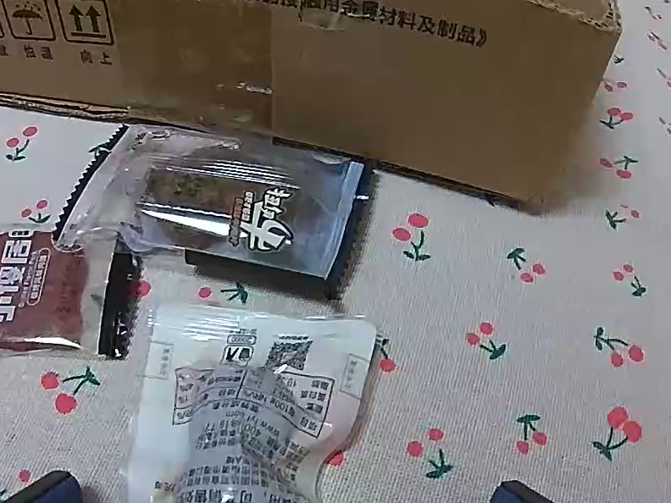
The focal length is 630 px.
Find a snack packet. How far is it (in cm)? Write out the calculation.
Pixel: (250, 397)
Edges: (129, 468), (315, 488)
Span in pixels = √((315 - 129)² + (488 - 468)²) = 187 px
True span ≈ 4.6 cm
Depth = focal length × true span / span in pixels = 630 × 4.6 / 187 = 15.5 cm
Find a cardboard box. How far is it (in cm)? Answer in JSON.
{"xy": [335, 45], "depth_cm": 17.0}
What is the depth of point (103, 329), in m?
0.17
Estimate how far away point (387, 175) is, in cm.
20.8
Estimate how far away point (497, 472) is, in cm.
15.5
